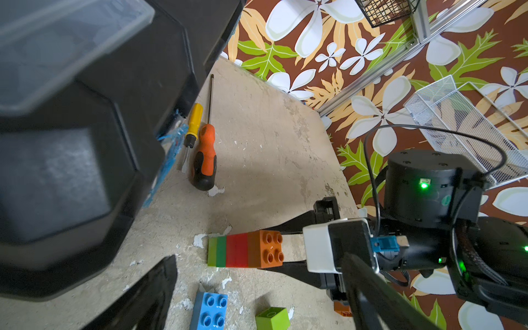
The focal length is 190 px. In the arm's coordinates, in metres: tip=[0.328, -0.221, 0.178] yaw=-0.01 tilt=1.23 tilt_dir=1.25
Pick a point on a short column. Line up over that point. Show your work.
Short column: pixel (231, 250)
Where the gripper would land: (158, 289)
Gap right in the picture ≈ 0.051 m
Gap up in the picture ≈ 0.035 m
Picture right, in the arm's axes = (cos(yaw), sin(yaw)) = (cos(-0.01), sin(-0.01)) = (1.000, -0.010)
Picture up, in the arm's axes = (-sin(yaw), cos(yaw)) = (0.010, 1.000)
Move = gap right × picture right + gap up × picture up = 0.051 × (1.000, -0.010) + 0.035 × (0.010, 1.000) = (0.051, 0.034) m
Target = tip + move = (0.328, -0.221) + (0.051, 0.034) = (0.379, -0.187) m
Distance to move = √(0.051² + 0.034²) = 0.061 m
Already lined up (within 0.02 m)? 0.061 ≥ 0.02, so no
